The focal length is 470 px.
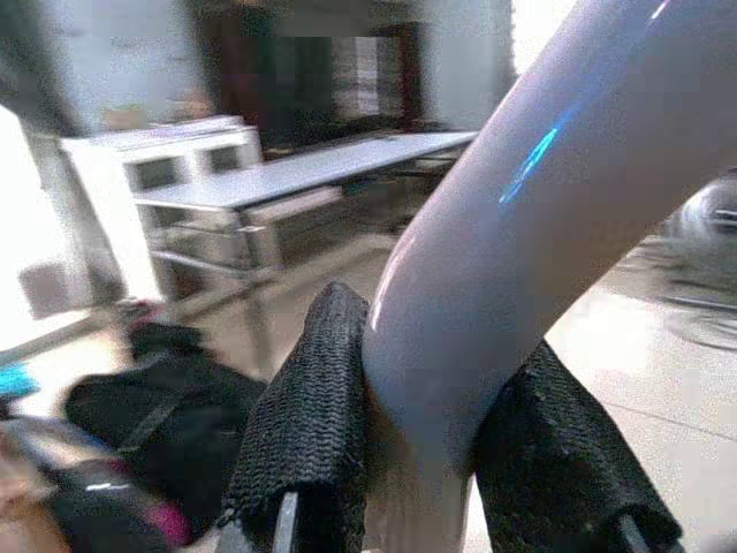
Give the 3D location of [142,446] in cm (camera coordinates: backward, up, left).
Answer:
(-97.2, -35.6, 46.6)

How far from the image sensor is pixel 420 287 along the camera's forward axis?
0.203 feet

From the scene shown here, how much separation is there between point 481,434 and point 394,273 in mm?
27

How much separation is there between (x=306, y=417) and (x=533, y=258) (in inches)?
1.32

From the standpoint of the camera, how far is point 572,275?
58mm

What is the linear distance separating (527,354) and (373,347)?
2.1 centimetres

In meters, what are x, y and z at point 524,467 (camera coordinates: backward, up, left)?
(-0.060, -0.025, -0.020)

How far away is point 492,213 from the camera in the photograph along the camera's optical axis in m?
0.057

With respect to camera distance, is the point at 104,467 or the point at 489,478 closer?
the point at 489,478

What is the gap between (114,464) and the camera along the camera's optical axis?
96.3 cm

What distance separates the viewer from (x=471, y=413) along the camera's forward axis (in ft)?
0.217

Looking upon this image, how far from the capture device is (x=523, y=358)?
0.063 m

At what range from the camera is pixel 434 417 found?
0.066 metres

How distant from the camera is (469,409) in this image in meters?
0.066

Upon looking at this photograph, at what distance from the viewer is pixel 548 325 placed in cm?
6.2

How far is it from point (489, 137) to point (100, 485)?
1.091 m

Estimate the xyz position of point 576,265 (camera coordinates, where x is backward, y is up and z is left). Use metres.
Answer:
(-0.058, 0.001, -0.026)

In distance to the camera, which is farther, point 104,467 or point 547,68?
point 104,467

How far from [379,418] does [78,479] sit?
1.073 m
